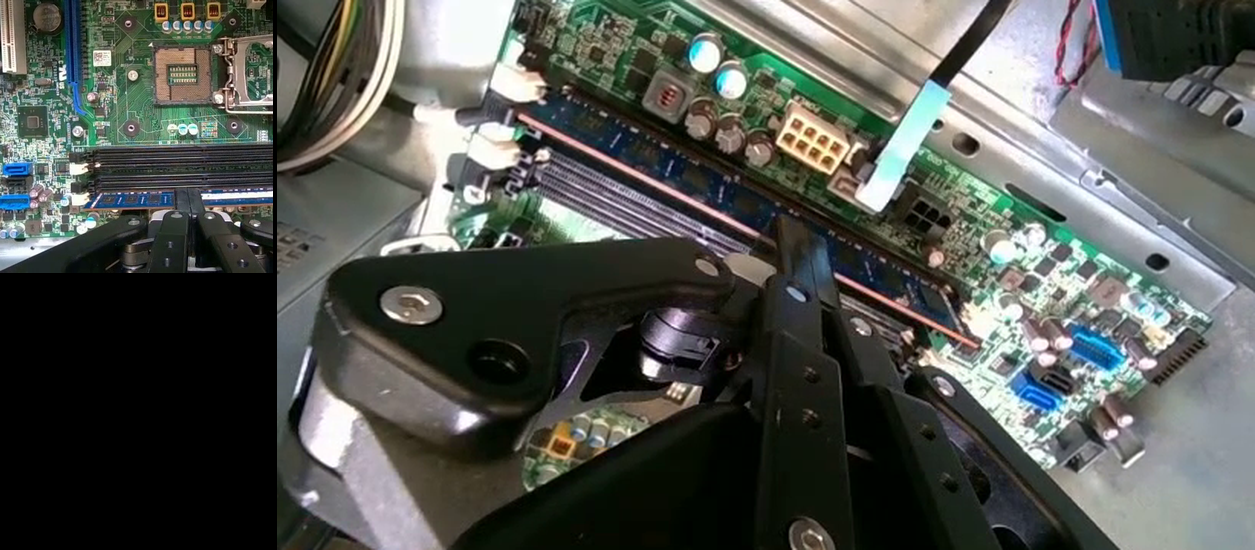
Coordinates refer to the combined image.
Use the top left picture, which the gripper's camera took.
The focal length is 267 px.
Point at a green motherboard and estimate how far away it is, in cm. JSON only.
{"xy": [135, 112], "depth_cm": 19.4}
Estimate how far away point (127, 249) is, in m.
0.102
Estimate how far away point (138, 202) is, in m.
0.176
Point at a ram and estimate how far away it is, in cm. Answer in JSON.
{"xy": [155, 199], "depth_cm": 17.7}
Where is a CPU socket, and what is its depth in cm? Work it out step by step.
Pixel: (183, 73)
Edge pixels: (154, 76), (210, 74)
Size in pixels = sqrt((210 - 154)^2 + (76 - 74)^2) = 56 px
True size ≈ 4.0 cm
Distance from the camera = focal length * true size / size in pixels = 267 * 4.0 / 56 = 19.1 cm
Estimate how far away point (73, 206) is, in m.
0.195
